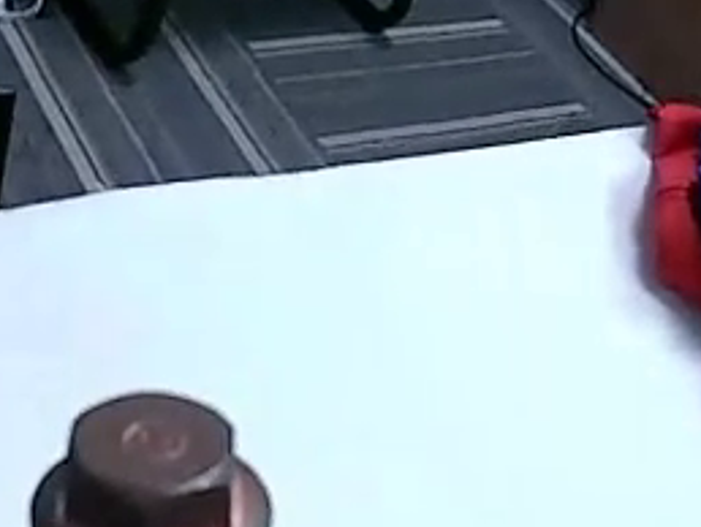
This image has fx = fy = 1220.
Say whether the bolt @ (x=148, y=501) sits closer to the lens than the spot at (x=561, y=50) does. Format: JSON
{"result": true}
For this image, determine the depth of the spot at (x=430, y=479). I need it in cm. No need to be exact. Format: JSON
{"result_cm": 41}
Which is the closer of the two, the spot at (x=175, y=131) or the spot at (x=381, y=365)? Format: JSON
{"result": "spot at (x=381, y=365)"}
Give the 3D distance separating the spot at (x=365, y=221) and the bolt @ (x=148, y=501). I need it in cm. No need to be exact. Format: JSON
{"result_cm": 39}
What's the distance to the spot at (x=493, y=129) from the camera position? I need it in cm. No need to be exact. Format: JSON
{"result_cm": 211}
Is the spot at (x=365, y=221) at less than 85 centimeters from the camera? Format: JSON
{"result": true}
